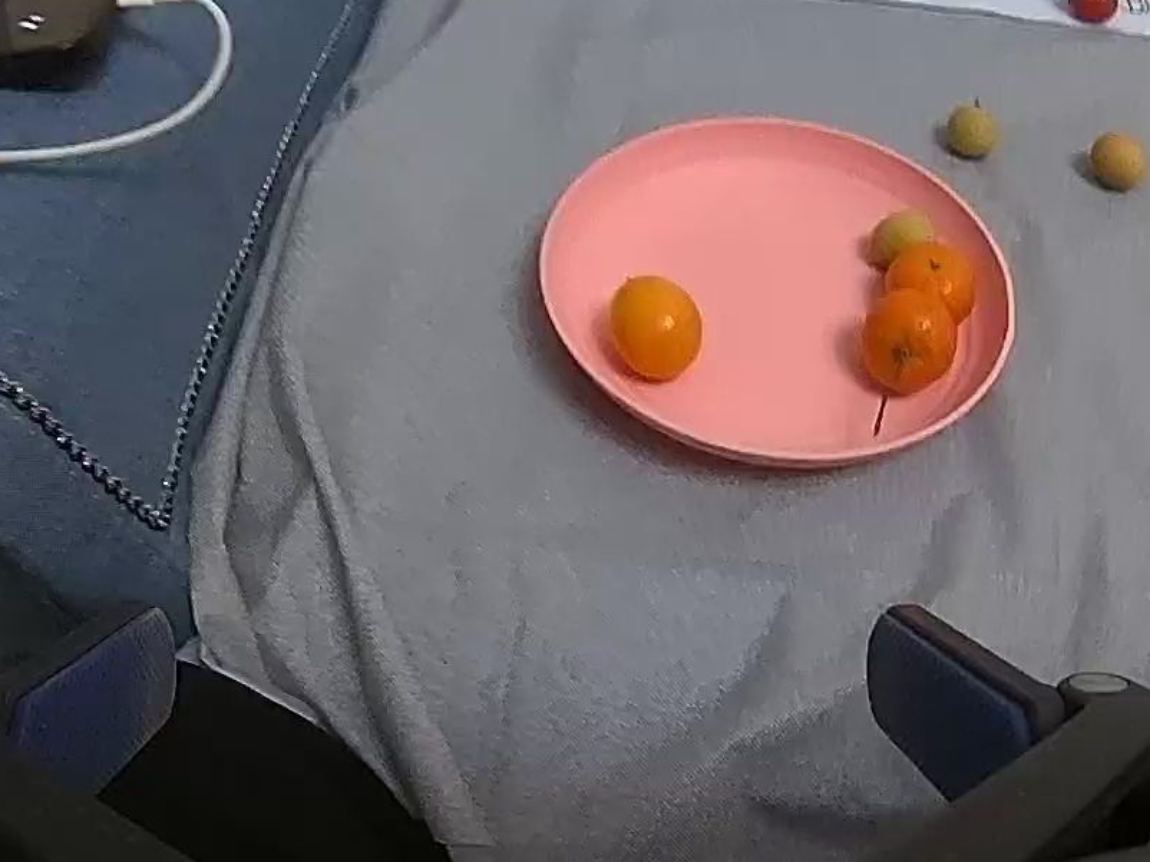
If the photo is cropped starting at the lower edge, would the phone seen at (x=26, y=15) be removed before the yellow fruit seen at (x=1117, y=162)?
=> no
An instruction says 'move ___ from the yellow fruit seen at (x=1117, y=162) to reach the phone seen at (x=26, y=15)' in the camera's view. Which word would make it wrong, right or left?
=> right
In a left-right flipped copy of this picture, which side would the phone seen at (x=26, y=15) be on relative to the yellow fruit seen at (x=1117, y=162), right or left?
=> right
Measuring in pixels up from the bottom edge of the photo, is the phone seen at (x=26, y=15) at a greater height than the yellow fruit seen at (x=1117, y=162)?
=> yes
